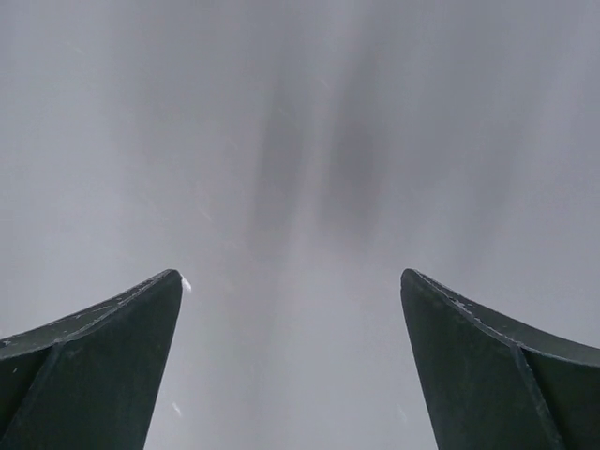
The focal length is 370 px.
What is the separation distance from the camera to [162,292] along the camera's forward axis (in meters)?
0.127

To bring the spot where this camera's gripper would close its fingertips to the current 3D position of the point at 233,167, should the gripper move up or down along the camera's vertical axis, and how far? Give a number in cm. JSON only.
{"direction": "up", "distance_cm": 5.7}

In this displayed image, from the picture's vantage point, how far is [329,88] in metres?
0.210

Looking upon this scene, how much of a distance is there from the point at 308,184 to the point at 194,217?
77 millimetres

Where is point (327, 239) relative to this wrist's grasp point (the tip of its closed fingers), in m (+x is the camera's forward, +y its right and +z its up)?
(0.084, 0.021, 0.013)

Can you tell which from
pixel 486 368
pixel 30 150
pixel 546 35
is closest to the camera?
pixel 486 368

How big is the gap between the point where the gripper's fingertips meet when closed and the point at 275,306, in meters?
0.105

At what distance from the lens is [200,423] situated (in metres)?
0.280

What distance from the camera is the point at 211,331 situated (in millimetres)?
258

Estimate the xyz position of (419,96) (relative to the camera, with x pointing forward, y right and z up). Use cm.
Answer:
(20.7, 6.8, 7.5)

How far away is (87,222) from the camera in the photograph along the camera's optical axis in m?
0.243

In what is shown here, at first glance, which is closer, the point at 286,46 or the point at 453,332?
the point at 453,332

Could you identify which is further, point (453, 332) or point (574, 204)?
point (574, 204)

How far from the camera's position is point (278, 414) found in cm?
27.2

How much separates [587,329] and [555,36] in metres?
0.181

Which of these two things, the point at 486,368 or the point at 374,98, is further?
the point at 374,98

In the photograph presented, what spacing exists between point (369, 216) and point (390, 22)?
10.9cm

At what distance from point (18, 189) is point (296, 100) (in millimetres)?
193

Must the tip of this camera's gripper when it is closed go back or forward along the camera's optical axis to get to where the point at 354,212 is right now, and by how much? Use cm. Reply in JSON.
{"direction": "forward", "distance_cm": 7.8}

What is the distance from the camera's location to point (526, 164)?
0.695ft

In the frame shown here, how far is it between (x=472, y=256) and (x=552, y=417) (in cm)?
17.9

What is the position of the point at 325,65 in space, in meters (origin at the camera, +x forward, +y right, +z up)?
(0.206, 0.015, 0.092)

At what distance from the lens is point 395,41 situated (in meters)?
0.201

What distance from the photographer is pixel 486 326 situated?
0.294 feet

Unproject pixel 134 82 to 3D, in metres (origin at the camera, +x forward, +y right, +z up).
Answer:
(0.217, -0.098, 0.086)

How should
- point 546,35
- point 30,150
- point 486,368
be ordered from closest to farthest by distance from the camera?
point 486,368 → point 546,35 → point 30,150

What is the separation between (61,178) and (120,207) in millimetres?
42
